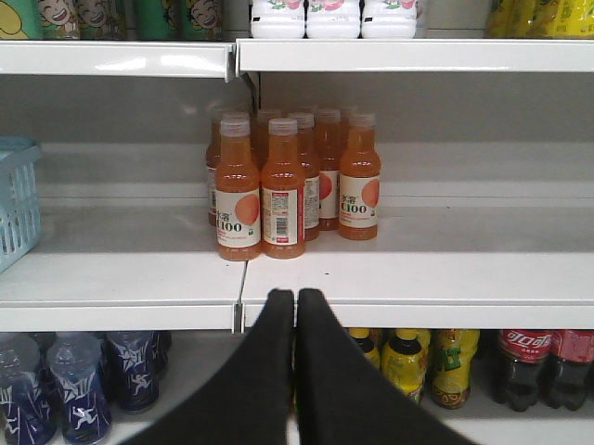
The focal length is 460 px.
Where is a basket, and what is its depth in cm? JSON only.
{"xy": [19, 204], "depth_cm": 64.1}
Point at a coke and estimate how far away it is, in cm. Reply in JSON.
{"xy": [524, 348], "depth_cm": 74.2}
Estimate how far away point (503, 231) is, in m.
0.770
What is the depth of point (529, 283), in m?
0.608
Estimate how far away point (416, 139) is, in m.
0.842
